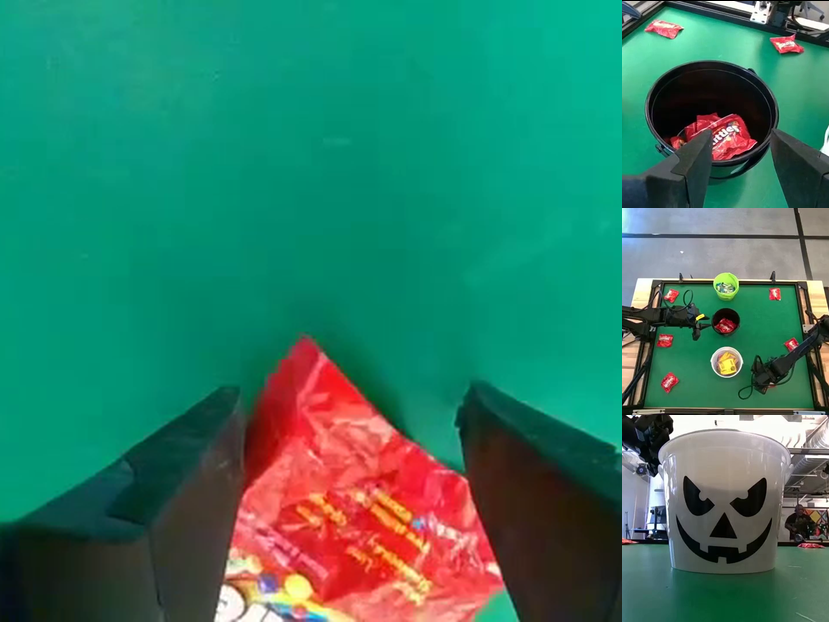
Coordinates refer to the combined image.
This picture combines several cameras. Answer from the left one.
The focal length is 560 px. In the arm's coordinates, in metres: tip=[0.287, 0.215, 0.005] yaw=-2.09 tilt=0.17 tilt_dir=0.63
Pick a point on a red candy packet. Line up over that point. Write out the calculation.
Red candy packet: at (346, 501)
Spot straight below the gripper: (361, 405)
Error right in the image ≈ -0.002 m
Error up in the image ≈ -0.017 m
Image right, in the arm's axes = (cos(yaw), sin(yaw)) = (cos(-2.09), sin(-2.09)) = (-0.496, -0.868)
Image up, in the arm's axes = (-sin(yaw), cos(yaw)) = (0.868, -0.496)
Move = error right × image right + error up × image up = -0.002 × (-0.496, -0.868) + (-0.017) × (0.868, -0.496) = (-0.014, 0.010) m
New position = tip + move = (0.287, 0.215) + (-0.014, 0.010) = (0.273, 0.225) m
Length of the move = √((-0.014)² + 0.010²) = 0.017 m
Lined up already (within 0.02 m)? 0.017 < 0.02, so yes
